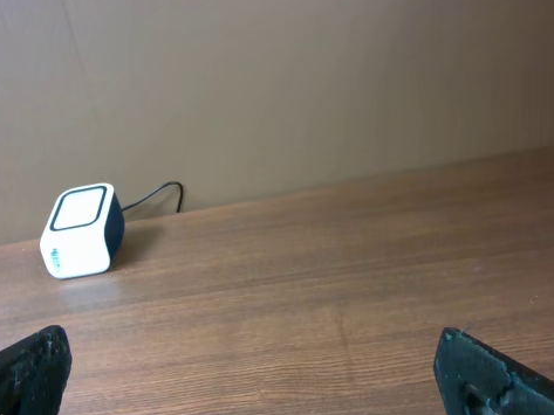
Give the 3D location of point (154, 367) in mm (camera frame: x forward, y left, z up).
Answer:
(336, 111, -145)

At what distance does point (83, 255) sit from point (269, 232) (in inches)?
9.81

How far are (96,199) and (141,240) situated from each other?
8.9 centimetres

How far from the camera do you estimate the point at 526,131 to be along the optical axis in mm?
631

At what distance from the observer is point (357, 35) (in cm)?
54.5

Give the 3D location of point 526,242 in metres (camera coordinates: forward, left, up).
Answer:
(0.424, -0.268, -0.038)

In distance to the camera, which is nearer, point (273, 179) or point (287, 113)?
point (287, 113)

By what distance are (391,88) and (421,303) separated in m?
0.351

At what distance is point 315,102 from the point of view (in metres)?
0.583

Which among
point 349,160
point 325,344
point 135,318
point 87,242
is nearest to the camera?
point 325,344

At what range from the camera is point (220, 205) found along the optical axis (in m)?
0.646

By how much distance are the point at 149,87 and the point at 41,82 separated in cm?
15.9

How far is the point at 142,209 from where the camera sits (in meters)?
0.639

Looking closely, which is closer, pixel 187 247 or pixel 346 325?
pixel 346 325

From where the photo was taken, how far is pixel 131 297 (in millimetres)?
438

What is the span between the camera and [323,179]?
64.1 centimetres

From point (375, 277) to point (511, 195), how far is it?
0.829ft

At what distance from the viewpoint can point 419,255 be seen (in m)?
0.431

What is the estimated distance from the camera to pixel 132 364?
0.342 metres

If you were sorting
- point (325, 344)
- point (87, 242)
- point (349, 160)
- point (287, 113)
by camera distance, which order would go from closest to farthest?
point (325, 344) → point (87, 242) → point (287, 113) → point (349, 160)

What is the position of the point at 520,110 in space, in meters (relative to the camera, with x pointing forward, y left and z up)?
(0.615, -0.381, 0.152)

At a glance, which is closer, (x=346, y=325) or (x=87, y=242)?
(x=346, y=325)

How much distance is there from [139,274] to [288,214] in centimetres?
22.6
